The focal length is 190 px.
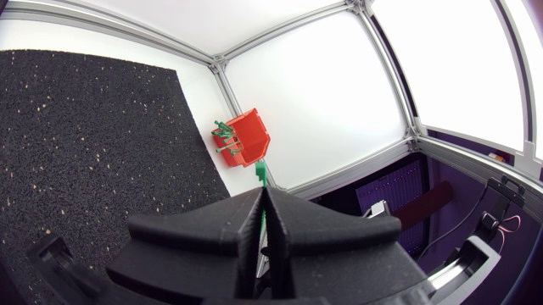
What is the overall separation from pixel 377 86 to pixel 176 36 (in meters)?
0.84

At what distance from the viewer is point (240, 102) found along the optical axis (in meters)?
0.87

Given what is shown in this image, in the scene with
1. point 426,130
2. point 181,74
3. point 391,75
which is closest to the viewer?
point 181,74

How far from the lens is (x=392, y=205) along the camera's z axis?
2338mm

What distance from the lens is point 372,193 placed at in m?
2.38

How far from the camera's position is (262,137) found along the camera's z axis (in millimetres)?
753

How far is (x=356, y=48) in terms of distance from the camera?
732 mm

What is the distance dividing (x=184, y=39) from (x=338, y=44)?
64.3cm

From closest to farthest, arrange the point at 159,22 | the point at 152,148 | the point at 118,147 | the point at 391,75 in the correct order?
the point at 118,147 → the point at 152,148 → the point at 159,22 → the point at 391,75

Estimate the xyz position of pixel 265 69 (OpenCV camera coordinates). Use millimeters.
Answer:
(11, -311, 825)

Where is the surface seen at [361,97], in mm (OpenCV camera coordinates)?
(440, -185, 769)

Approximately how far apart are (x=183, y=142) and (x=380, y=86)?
827 millimetres

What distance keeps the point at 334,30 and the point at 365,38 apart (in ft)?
0.49

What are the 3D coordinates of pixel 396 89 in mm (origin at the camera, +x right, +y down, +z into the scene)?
(612, -225, 711)

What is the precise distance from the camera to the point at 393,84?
722 mm

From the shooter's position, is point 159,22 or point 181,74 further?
point 181,74

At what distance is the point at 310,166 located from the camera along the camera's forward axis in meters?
0.86

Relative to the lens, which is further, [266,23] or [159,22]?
[266,23]

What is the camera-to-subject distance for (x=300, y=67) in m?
0.80

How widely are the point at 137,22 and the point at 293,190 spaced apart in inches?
34.34

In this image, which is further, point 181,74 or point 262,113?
point 262,113

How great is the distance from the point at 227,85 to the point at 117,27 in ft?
1.94

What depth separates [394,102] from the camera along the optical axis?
0.74 m
